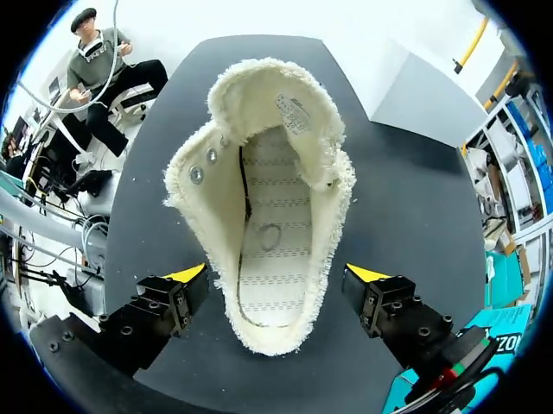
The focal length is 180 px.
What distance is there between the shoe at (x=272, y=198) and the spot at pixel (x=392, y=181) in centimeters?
about 16.4 centimetres
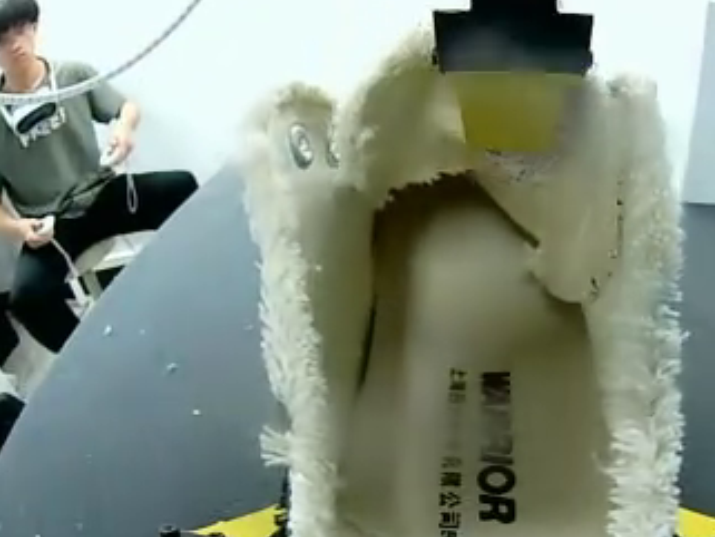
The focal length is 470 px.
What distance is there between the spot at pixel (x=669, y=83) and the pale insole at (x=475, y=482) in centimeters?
about 29.6 centimetres
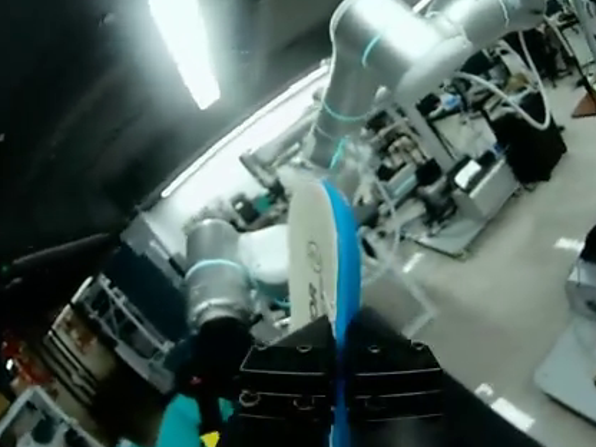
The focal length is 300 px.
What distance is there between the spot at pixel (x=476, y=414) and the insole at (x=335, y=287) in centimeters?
about 39.6 centimetres
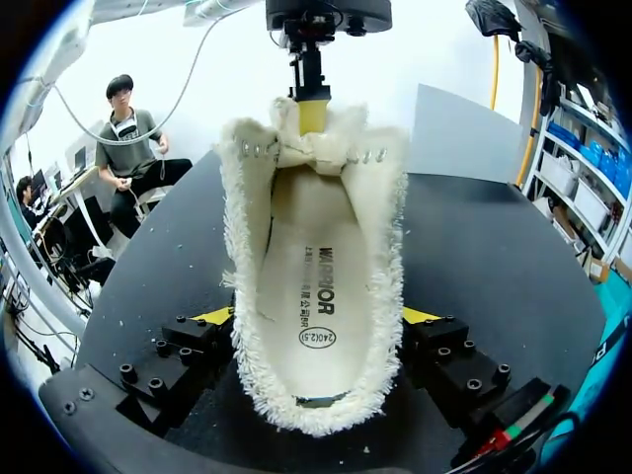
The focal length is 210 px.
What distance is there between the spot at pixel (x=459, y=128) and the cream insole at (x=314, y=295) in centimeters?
about 32.3 centimetres
